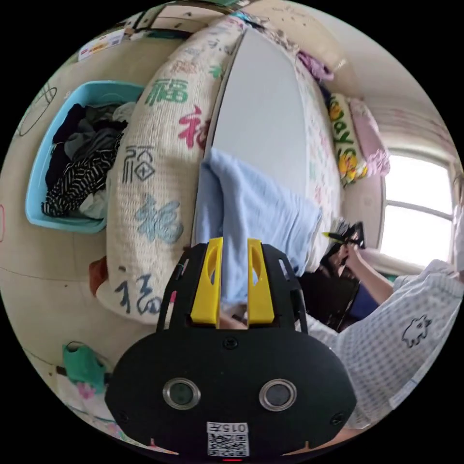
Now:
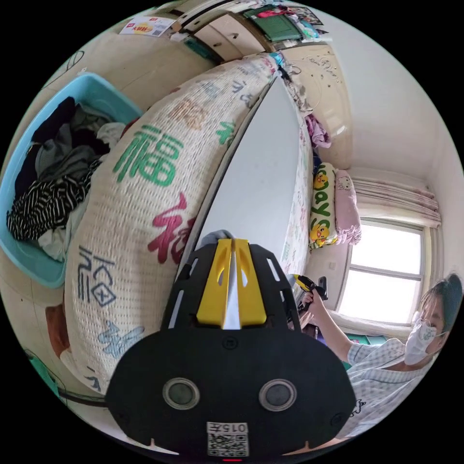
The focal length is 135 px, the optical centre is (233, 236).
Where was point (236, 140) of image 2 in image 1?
[226, 75]
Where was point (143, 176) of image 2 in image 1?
[166, 99]
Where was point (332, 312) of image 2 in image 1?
[374, 252]
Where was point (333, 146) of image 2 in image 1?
[337, 78]
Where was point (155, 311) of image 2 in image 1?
[188, 186]
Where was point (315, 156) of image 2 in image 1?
[322, 89]
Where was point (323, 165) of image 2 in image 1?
[333, 96]
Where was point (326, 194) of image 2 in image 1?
[344, 123]
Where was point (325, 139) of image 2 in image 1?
[325, 72]
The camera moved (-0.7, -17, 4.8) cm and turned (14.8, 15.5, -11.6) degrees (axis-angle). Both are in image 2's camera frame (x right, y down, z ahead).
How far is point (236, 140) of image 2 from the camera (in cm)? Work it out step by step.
In image 1: (226, 75)
Lens distortion: too large to triangulate
Depth by eye ≈ 26.7 cm
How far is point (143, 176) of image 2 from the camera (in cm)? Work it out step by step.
In image 1: (166, 99)
Lens distortion: too large to triangulate
Depth by eye ≈ 14.8 cm
